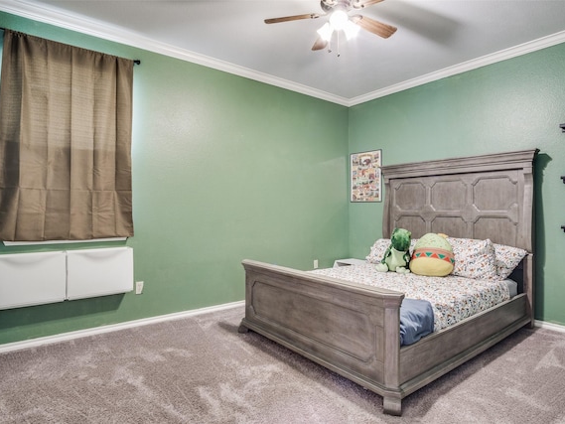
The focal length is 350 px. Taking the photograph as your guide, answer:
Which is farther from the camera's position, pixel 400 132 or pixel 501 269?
pixel 400 132

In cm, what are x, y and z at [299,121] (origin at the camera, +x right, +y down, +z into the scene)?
(22, -118, 452)

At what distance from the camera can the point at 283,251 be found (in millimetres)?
4361

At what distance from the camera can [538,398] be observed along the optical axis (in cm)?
198

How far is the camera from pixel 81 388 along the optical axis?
2187 mm

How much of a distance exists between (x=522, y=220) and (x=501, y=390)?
1.75 m

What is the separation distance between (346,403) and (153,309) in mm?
2154

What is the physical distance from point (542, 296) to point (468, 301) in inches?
52.0

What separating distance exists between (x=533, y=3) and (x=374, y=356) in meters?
2.86

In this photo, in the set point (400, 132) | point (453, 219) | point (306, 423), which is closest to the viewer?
point (306, 423)

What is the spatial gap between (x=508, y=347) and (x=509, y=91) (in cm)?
243

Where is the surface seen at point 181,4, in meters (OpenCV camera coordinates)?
(-0.79, -1.61, 2.72)

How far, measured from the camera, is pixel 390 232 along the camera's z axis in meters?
4.37

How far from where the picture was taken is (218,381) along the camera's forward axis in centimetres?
225

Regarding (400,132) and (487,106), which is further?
(400,132)

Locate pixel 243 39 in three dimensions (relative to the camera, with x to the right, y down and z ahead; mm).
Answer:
(-359, -1610, 3249)

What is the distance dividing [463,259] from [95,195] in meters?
3.32

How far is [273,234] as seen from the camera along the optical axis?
14.0ft

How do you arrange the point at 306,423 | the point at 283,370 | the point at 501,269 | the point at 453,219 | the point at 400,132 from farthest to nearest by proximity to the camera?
the point at 400,132
the point at 453,219
the point at 501,269
the point at 283,370
the point at 306,423

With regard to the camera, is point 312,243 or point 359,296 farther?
point 312,243

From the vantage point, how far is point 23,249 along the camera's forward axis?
2.80 metres

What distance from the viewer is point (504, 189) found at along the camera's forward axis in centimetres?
333

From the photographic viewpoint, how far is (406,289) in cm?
265
